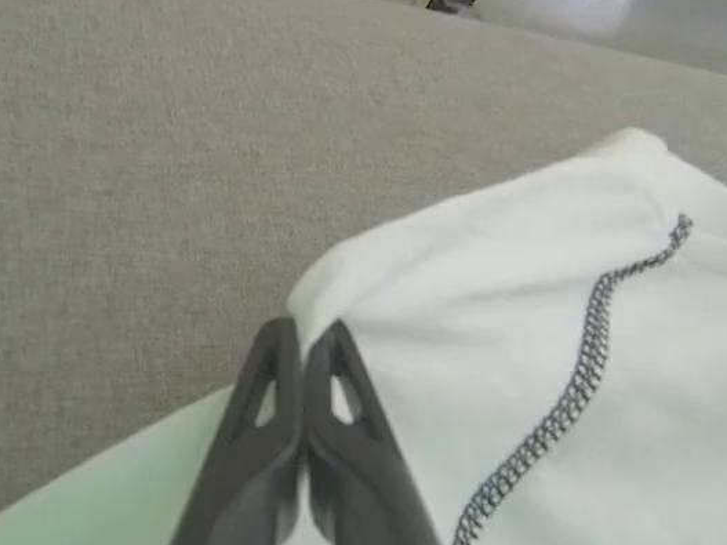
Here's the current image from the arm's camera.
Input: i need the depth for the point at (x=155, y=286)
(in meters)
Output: 0.195
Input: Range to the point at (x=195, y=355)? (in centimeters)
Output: 18.8
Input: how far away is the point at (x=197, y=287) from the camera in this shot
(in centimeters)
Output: 19.9
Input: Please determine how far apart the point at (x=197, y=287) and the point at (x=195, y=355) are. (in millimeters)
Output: 22
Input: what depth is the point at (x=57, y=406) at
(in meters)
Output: 0.167
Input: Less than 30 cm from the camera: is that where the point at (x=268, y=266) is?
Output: Yes.
